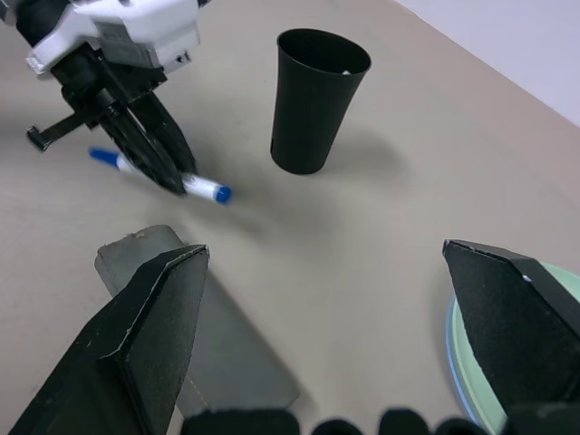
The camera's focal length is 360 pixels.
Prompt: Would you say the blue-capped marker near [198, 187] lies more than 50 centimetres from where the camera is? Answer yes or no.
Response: No.

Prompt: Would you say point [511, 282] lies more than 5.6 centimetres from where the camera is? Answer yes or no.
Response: Yes.

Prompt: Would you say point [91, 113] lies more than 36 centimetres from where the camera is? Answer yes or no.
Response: No.

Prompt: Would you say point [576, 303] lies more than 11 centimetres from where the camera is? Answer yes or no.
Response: No.

